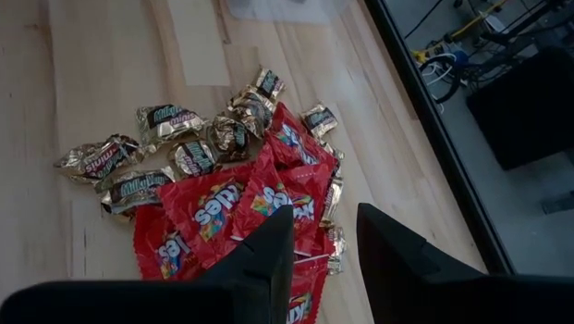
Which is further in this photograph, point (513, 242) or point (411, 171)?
point (513, 242)

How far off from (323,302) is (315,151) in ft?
0.411

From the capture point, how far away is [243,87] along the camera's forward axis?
29.0 centimetres

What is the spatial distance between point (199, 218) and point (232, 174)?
1.76 inches

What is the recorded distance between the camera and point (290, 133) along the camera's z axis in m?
0.235

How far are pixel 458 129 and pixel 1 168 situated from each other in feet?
7.612

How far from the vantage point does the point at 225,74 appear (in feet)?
0.941

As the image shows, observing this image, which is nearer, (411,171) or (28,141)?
(28,141)

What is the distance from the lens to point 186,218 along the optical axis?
0.621 ft

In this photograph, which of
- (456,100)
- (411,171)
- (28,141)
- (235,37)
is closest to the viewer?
(28,141)

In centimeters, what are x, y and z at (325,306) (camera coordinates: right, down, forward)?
(3.1, 11.6, 24.0)

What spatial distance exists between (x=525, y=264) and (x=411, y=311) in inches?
90.66

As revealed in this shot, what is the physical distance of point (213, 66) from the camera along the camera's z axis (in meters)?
0.285

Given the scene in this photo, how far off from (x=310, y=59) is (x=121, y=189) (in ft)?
0.804

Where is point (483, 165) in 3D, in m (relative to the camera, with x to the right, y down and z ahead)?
(1.337, 0.022, 2.012)

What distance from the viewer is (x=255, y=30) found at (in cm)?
32.9

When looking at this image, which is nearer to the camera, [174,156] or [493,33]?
[174,156]

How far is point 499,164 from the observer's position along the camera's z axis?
209.2 centimetres

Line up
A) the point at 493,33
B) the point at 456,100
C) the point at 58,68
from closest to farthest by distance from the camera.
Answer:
the point at 58,68 < the point at 456,100 < the point at 493,33

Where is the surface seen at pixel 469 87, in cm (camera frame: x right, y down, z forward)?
(143.0, -58.5, 233.3)

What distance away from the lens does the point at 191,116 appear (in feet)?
0.761

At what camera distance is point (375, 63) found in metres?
0.403

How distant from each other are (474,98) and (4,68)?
2.534m
